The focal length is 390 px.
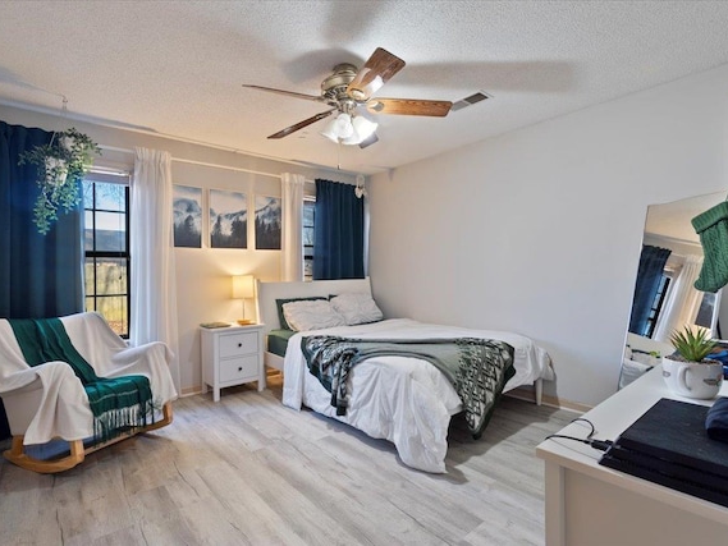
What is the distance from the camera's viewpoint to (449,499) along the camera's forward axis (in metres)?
2.09

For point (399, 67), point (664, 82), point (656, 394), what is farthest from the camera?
point (664, 82)

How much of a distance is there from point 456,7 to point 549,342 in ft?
8.89

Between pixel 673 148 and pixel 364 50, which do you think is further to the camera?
pixel 673 148

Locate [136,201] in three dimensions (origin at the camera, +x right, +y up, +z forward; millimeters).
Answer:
(-2061, 647, 3464)

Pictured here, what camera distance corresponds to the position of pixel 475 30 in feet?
6.90

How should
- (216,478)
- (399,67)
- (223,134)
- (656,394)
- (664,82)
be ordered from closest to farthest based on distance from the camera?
1. (656,394)
2. (399,67)
3. (216,478)
4. (664,82)
5. (223,134)

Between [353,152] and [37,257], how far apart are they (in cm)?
297

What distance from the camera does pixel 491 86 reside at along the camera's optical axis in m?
2.75

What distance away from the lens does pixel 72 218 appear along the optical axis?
3086mm

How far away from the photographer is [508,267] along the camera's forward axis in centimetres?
372

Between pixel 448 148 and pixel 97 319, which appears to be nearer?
pixel 97 319

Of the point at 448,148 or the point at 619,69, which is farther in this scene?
the point at 448,148

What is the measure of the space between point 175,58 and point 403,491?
9.31 ft

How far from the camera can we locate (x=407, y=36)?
2139 mm

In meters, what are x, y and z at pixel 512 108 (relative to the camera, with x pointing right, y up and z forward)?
(1.18, 1.31, 3.13)

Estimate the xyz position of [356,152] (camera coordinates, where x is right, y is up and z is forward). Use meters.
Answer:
(-0.09, 1.30, 4.23)

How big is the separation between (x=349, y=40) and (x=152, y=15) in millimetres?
1009

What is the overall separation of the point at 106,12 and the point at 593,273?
3614mm

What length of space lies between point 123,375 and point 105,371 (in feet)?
0.56

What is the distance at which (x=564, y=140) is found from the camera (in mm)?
3337

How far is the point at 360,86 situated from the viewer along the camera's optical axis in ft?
7.14

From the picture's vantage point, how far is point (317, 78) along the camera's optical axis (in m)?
2.57
